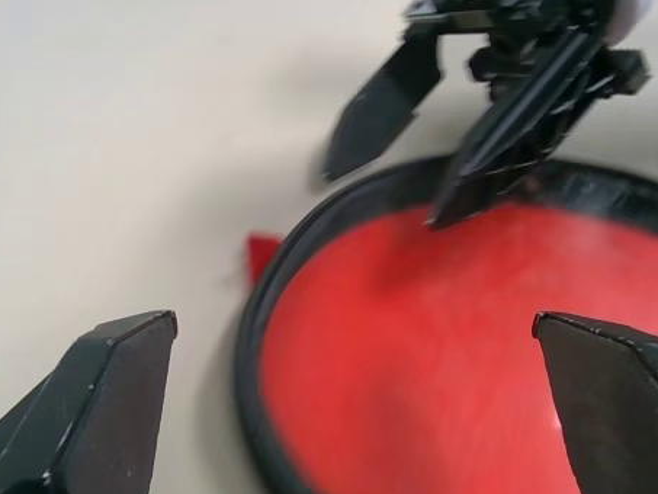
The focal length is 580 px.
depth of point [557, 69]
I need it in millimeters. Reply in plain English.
From the lens, point [557, 69] is about 197 millimeters away.

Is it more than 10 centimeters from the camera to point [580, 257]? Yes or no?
Yes.

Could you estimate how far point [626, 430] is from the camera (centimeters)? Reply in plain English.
From the viewpoint of this photo, point [626, 430] is 7.5 centimeters away.

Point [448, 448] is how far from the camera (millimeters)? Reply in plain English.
Measured from the camera, point [448, 448] is 158 millimeters away.

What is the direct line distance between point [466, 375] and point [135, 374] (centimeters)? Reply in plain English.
The vector from point [466, 375] to point [135, 374] has a length of 12.3 centimeters.

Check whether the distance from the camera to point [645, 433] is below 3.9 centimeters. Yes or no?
No.

